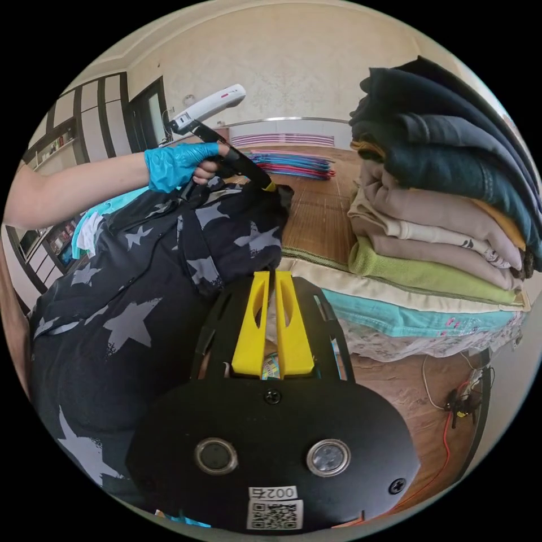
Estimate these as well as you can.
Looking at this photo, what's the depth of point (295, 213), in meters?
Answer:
0.318 m
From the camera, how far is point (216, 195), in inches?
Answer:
15.0 in
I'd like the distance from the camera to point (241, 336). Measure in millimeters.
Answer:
70 mm
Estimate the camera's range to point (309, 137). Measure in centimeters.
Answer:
142.2 cm
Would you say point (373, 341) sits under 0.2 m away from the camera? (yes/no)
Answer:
No
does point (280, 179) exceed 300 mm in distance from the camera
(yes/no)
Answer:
Yes
